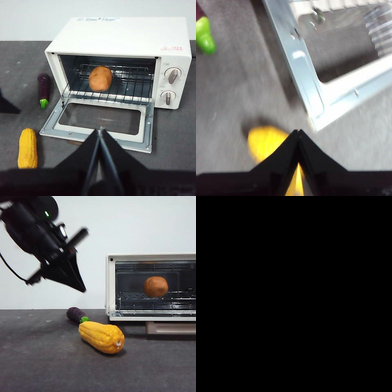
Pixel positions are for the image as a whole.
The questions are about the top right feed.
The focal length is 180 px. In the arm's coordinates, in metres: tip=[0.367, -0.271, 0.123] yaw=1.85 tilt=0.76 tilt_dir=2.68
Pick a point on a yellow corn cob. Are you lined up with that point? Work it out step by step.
Yellow corn cob: pixel (264, 141)
Spot straight below the gripper: (258, 138)
Offset right in the picture ≈ 0.006 m
Offset up in the picture ≈ -0.003 m
Picture right, in the arm's axes = (cos(yaw), sin(yaw)) = (cos(1.85), sin(1.85)) = (-0.276, 0.961)
Picture up, in the arm's axes = (-sin(yaw), cos(yaw)) = (-0.961, -0.276)
Move = offset right * picture right + offset up * picture up = 0.006 * (-0.276, 0.961) + (-0.003) * (-0.961, -0.276) = (0.001, 0.007) m
Target = tip + move = (0.367, -0.271) + (0.001, 0.007) = (0.368, -0.264) m
Length of the move = sqrt(0.001^2 + 0.007^2) = 0.007 m
Lined up (within 0.02 m)? 0.007 < 0.02, so yes
